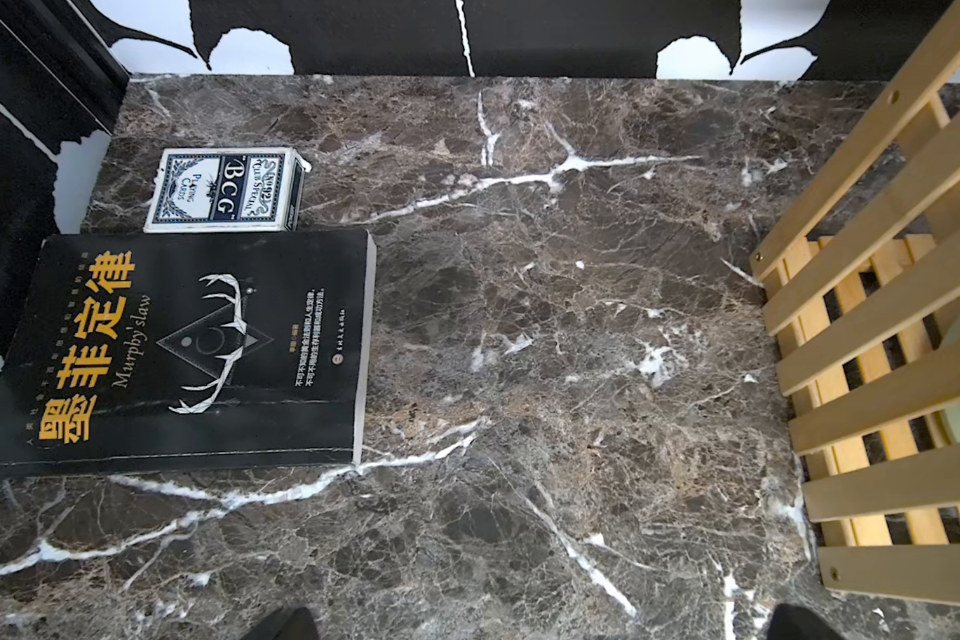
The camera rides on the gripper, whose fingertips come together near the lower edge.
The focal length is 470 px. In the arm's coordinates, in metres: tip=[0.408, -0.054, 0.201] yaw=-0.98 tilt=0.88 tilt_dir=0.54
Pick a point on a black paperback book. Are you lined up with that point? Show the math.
Black paperback book: pixel (185, 354)
Going straight down, the gripper lands at: (522, 595)
Gap right in the picture ≈ -0.206 m
Gap up in the picture ≈ 0.127 m
Picture right, in the arm's axes = (cos(yaw), sin(yaw)) = (cos(-0.98), sin(-0.98)) = (0.557, -0.830)
Picture up, in the arm's axes = (-sin(yaw), cos(yaw)) = (0.830, 0.557)
Move = gap right × picture right + gap up × picture up = -0.206 × (0.557, -0.830) + 0.127 × (0.830, 0.557) = (-0.009, 0.242) m
Target = tip + move = (0.408, -0.054) + (-0.009, 0.242) = (0.399, 0.188) m
Distance to move = √((-0.009)² + 0.242²) = 0.242 m
Lined up (within 0.02 m)? 0.242 ≥ 0.02, so no
